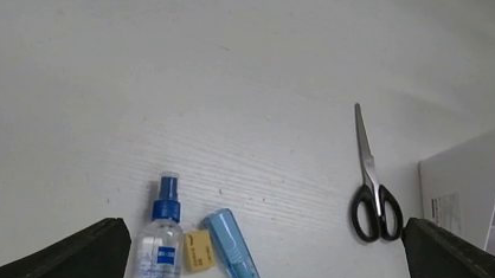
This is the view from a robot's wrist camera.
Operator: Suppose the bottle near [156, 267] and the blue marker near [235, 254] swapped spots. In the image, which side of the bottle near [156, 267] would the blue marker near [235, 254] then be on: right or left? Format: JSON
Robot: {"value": "left"}
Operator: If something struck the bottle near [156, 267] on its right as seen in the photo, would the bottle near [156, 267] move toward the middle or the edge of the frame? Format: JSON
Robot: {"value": "the edge"}
